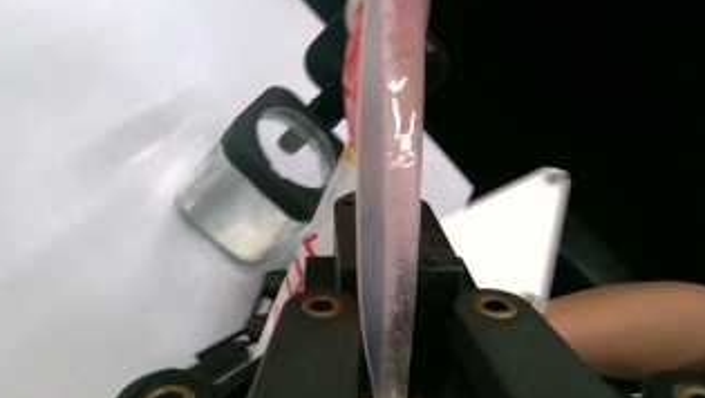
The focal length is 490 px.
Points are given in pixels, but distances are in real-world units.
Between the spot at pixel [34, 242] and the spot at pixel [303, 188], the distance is 14.4cm.
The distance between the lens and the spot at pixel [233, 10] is 45.0cm.
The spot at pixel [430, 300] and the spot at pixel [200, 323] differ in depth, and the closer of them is the spot at pixel [430, 300].
